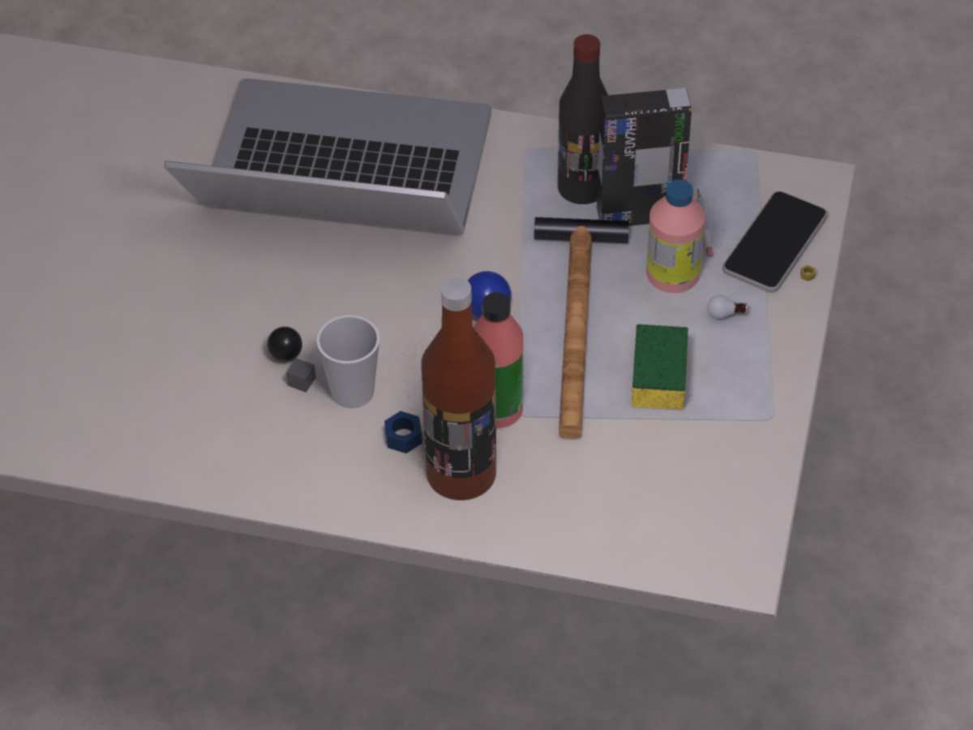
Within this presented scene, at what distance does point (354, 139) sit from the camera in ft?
9.387

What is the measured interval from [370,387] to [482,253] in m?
0.256

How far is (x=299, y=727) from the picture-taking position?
10.103 feet

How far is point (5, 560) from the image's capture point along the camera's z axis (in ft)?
10.673

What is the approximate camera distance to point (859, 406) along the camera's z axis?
11.189 feet

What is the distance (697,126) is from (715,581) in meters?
1.452

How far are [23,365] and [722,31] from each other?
1.654 metres

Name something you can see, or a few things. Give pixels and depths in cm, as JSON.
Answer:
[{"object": "bottle", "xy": [504, 354], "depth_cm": 249.7}, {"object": "nut", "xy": [400, 424], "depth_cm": 258.6}]

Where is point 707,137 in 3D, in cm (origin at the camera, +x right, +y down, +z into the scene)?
(35.2, -36.3, 376.1)

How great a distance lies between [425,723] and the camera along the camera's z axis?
10.113ft

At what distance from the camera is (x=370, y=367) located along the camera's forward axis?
8.413 feet

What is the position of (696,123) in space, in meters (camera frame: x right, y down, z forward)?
(0.336, -0.387, 3.781)

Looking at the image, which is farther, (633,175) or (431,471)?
(633,175)

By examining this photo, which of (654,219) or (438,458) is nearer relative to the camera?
(438,458)

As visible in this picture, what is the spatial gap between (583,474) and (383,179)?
488mm

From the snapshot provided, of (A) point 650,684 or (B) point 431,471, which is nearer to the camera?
(B) point 431,471

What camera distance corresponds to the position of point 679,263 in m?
2.674

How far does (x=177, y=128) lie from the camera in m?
2.894
